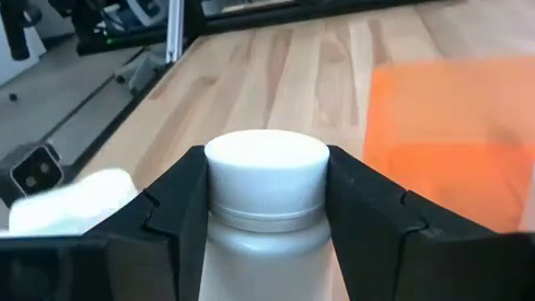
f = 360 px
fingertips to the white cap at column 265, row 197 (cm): 1.9
